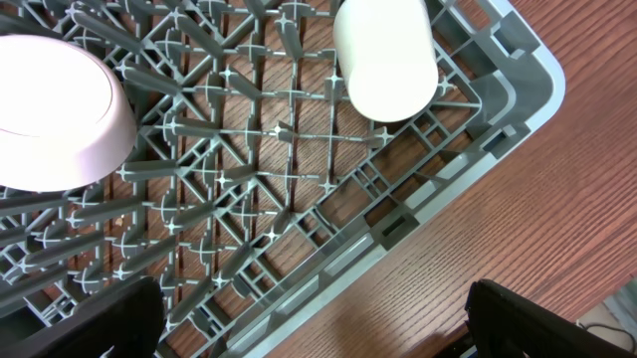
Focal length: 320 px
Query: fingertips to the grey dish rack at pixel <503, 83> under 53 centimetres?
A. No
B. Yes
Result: B
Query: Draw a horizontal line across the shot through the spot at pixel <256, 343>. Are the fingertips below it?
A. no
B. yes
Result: A
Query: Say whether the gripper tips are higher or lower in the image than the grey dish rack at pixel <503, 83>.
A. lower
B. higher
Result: A
